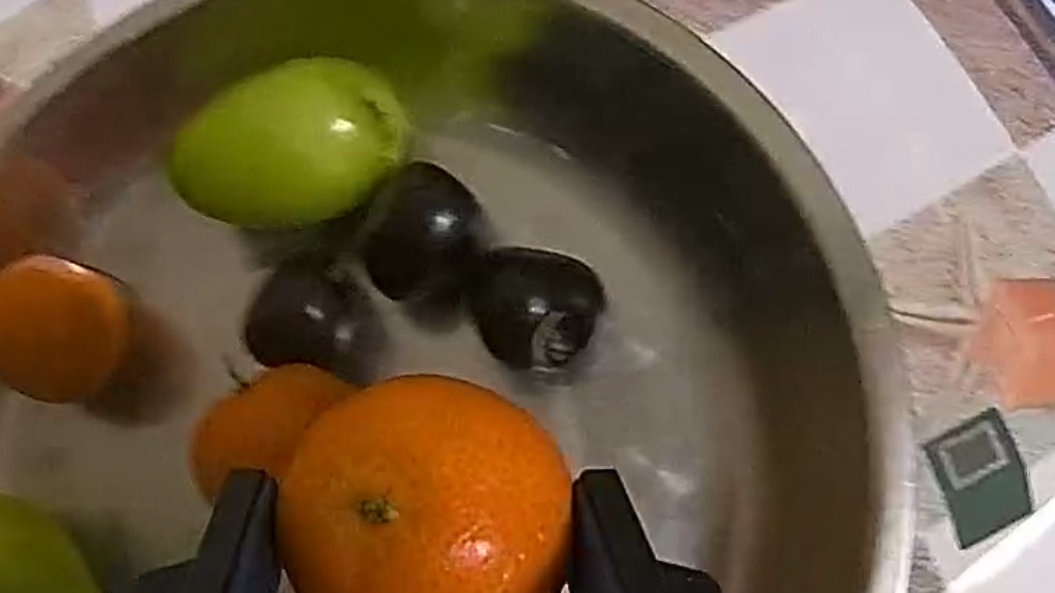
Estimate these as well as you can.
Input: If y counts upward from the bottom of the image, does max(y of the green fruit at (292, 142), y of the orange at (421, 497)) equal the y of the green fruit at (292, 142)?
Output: yes
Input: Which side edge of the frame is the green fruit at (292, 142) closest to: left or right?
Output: left
